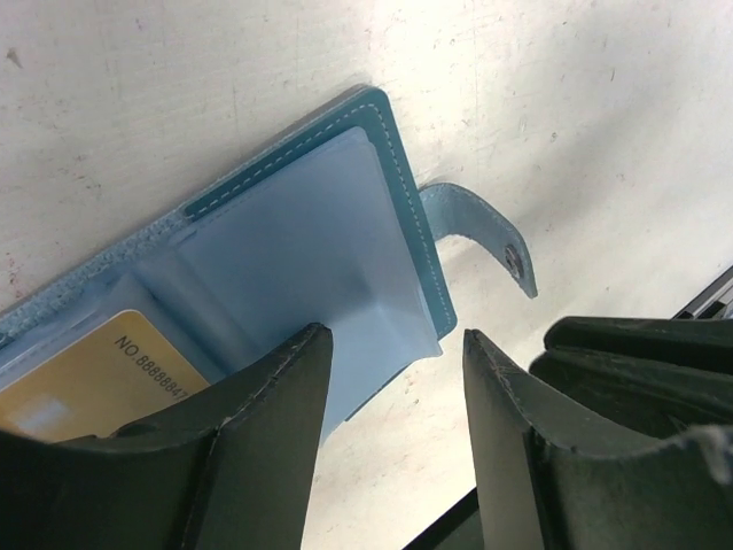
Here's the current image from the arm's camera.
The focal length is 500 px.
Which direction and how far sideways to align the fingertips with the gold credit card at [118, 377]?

left: 0.059 m

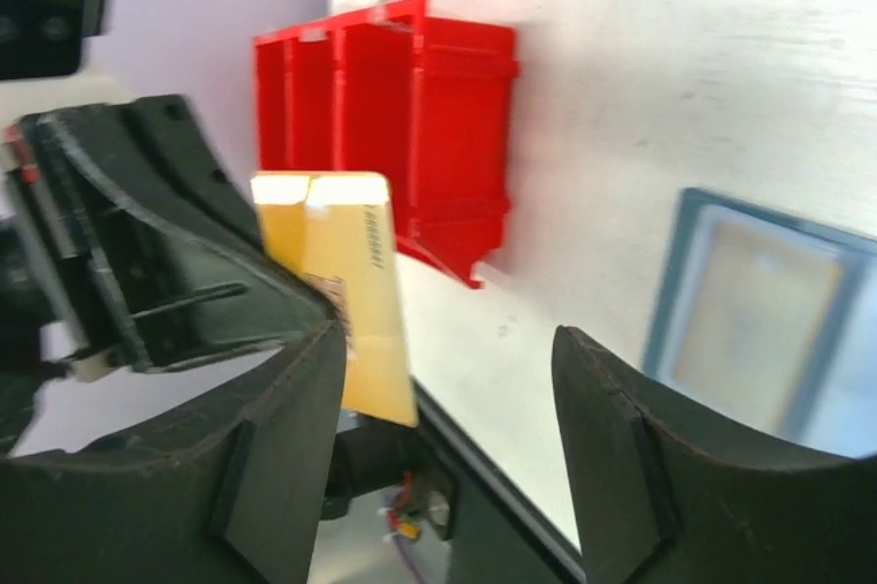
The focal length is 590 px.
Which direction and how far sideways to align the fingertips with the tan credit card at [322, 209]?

left: 0.038 m

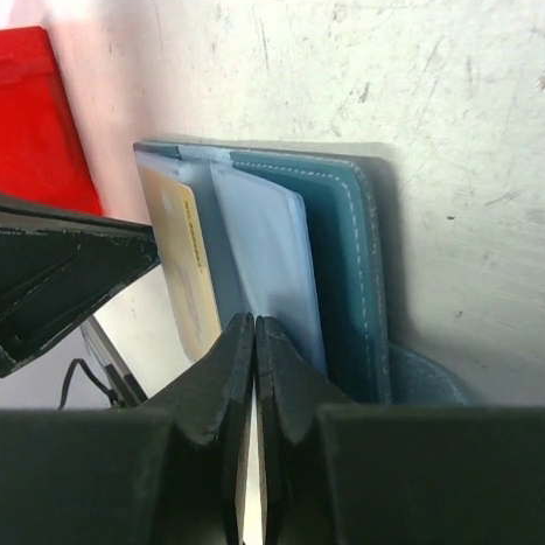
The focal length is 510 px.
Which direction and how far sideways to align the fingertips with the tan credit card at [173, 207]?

left: 0.028 m

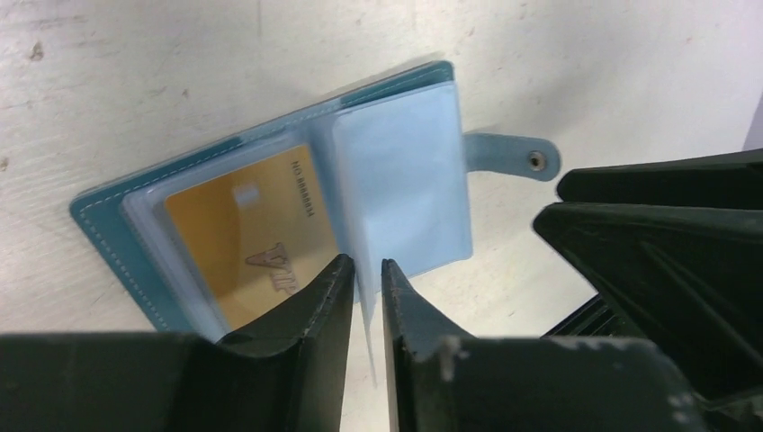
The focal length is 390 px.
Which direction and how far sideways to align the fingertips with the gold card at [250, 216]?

left: 0.045 m

